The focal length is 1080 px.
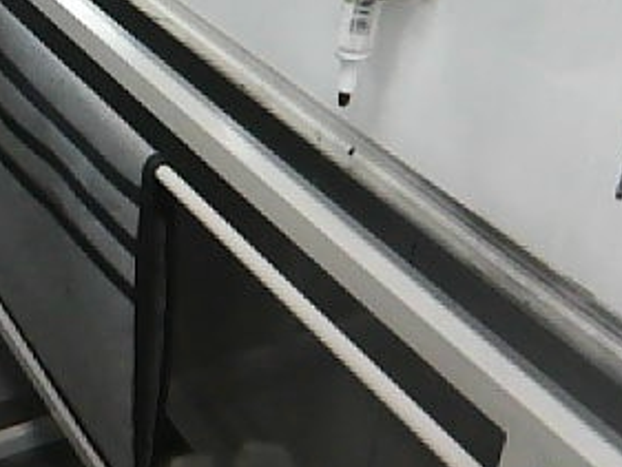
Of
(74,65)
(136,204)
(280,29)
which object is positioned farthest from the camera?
(74,65)

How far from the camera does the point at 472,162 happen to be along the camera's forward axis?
1.327 ft

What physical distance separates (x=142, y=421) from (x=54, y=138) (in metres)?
0.214

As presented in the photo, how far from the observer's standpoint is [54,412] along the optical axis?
93.2 centimetres

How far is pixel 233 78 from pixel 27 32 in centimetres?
31.2

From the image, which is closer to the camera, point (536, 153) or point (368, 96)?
point (536, 153)

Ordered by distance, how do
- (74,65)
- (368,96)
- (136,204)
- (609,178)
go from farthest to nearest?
1. (74,65)
2. (136,204)
3. (368,96)
4. (609,178)

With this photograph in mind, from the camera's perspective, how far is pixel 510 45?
0.376m

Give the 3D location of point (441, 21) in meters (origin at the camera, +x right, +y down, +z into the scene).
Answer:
(0.048, -0.078, 0.403)

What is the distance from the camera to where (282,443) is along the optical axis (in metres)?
0.622

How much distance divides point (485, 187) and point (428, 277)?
63 mm

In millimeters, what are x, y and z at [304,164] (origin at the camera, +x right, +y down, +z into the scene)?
(-3, -32, 511)

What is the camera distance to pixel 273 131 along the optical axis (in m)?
0.526

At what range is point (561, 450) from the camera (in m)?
0.394

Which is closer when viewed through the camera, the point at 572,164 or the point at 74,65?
the point at 572,164

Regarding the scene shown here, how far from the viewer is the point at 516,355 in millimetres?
417

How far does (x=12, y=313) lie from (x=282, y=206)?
1.771 ft

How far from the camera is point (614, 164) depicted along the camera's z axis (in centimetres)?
34.9

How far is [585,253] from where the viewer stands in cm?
36.8

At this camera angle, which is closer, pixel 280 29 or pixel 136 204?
pixel 280 29

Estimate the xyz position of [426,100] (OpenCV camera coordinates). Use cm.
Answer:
(4.4, -5.1, 42.0)

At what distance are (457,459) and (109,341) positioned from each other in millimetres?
376

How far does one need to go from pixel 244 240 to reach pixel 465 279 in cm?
18.7
